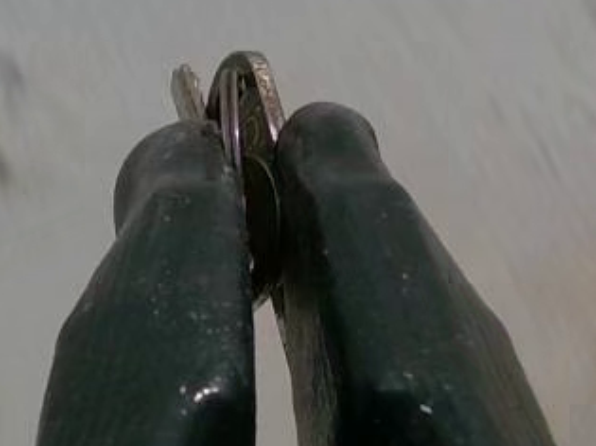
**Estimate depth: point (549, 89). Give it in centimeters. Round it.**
16

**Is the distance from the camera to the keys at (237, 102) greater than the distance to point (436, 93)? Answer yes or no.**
no

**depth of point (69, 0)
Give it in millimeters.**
144

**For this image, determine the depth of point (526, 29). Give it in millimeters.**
156

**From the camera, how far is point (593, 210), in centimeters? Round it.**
18

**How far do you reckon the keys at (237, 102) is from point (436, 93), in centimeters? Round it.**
6

